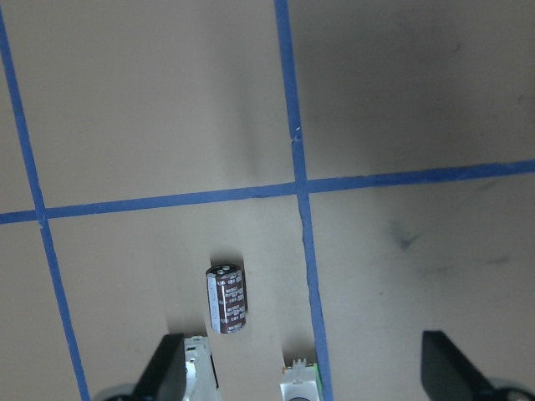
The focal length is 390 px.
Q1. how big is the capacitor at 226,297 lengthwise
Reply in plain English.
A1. The actual length of the capacitor at 226,297 is close to 0.064 m.

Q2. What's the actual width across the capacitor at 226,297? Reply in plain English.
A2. A gripper closing on the capacitor at 226,297 needs an opening of about 0.033 m.

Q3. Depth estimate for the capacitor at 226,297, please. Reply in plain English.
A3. The capacitor at 226,297 lies at roughly 0.315 m from the camera.

